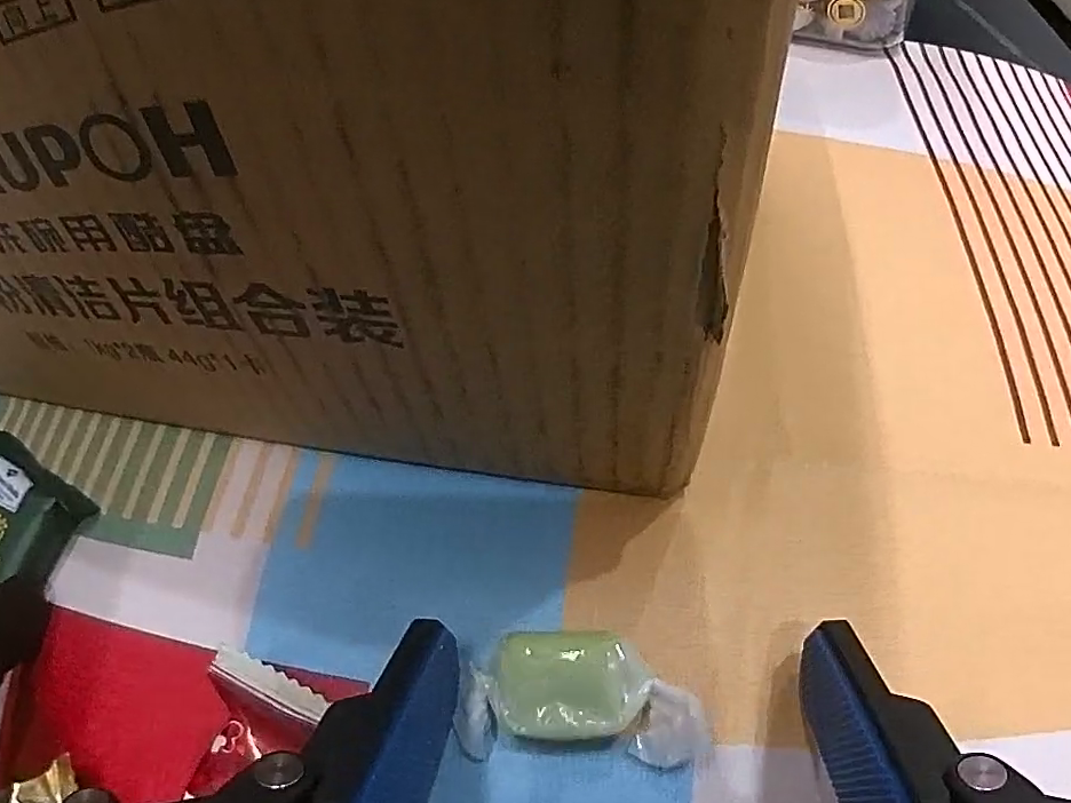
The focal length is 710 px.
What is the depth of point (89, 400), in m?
0.141
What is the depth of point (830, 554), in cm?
13.8
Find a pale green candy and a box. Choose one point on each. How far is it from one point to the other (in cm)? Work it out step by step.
Pale green candy: pixel (558, 684), depth ≈ 11.4 cm
Box: pixel (298, 49), depth ≈ 5.8 cm
Gap across the image ≈ 8.3 cm
Depth gap = 11.4 − 5.8 = 5.6 cm
Distance = √(gap across the image² + depth gap²) = √(8.3² + 5.6²) = 10.0 cm
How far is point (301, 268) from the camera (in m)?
0.089
